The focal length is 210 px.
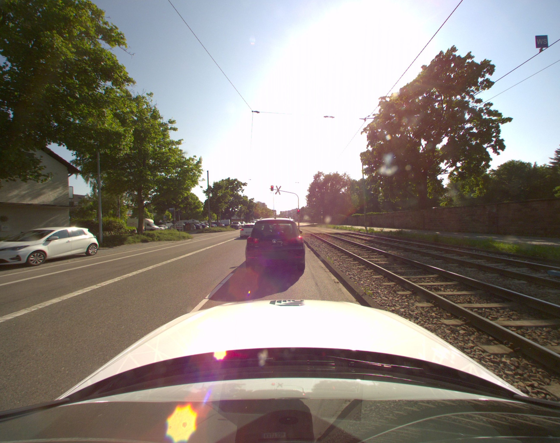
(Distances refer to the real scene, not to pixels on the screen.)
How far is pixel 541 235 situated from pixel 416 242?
20.3 feet

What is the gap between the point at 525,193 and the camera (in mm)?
53448

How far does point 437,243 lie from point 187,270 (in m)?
12.2

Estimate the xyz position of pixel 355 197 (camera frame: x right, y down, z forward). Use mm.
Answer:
(25625, -8106, 75371)

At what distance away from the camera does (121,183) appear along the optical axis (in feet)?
57.8

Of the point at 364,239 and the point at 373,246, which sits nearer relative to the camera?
the point at 373,246

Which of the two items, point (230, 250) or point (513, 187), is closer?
point (230, 250)

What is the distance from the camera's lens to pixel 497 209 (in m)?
13.9

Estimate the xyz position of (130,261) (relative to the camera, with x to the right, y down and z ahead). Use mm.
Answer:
(-6311, 1670, 8633)

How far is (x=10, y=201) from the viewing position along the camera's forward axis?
1538 centimetres

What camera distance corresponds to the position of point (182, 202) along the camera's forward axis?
36.1 metres

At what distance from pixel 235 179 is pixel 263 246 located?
45701 mm

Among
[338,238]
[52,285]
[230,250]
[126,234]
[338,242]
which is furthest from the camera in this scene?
[126,234]

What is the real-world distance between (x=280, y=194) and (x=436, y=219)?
1775 cm

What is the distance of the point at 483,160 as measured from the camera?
63.6 feet

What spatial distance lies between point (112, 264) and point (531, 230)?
69.4ft

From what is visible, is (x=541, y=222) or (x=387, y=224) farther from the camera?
(x=387, y=224)

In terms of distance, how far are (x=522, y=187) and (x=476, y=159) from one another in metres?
55.1

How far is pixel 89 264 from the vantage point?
859cm

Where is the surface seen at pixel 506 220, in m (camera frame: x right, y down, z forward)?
(14.21, 0.02, 13.40)

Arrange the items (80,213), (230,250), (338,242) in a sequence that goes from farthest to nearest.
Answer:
(80,213) → (338,242) → (230,250)

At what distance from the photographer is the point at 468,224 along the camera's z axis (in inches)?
636

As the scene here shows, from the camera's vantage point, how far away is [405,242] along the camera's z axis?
12864 mm
